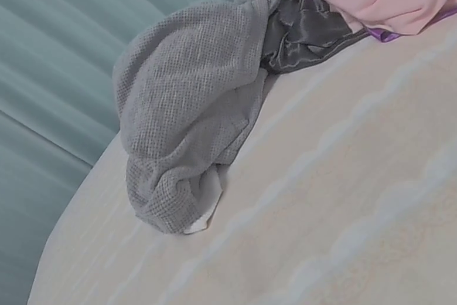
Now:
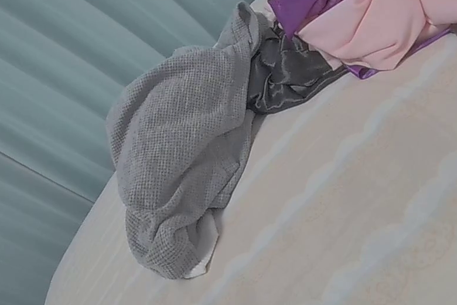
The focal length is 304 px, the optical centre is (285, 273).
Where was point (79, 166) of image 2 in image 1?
[85, 131]
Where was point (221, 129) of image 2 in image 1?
[233, 84]
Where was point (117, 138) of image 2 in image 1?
[124, 86]
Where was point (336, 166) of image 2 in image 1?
[352, 123]
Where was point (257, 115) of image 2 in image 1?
[270, 73]
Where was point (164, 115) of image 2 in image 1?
[175, 65]
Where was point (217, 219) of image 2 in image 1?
[221, 175]
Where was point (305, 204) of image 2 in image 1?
[317, 160]
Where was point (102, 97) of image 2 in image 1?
[109, 59]
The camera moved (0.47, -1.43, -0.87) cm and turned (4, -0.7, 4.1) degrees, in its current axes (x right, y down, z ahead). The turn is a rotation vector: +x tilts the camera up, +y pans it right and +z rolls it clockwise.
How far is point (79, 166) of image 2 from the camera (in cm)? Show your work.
Match in image 1: (85, 131)
Lens distortion: too large to triangulate
Depth by eye ≈ 125.2 cm
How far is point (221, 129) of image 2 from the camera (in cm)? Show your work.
Match in image 1: (233, 84)
Lens distortion: too large to triangulate
Depth by eye ≈ 26.6 cm
